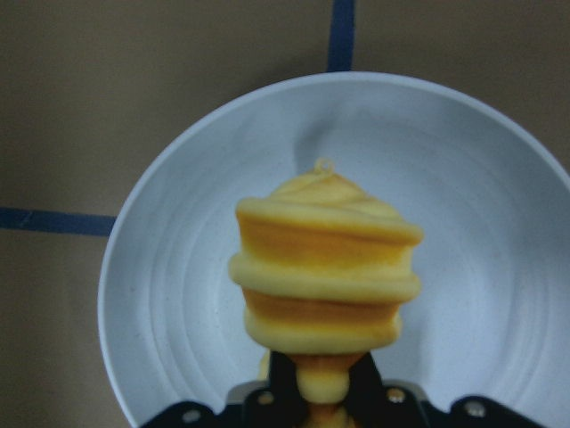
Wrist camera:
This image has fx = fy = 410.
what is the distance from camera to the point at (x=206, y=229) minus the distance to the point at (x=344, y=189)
0.051m
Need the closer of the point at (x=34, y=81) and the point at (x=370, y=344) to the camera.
the point at (x=370, y=344)
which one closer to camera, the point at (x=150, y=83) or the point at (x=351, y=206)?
the point at (x=351, y=206)
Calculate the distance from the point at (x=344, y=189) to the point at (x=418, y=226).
0.056m
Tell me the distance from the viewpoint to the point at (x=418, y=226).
0.173m
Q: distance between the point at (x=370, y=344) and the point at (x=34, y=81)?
0.178m
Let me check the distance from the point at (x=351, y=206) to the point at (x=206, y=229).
0.080m
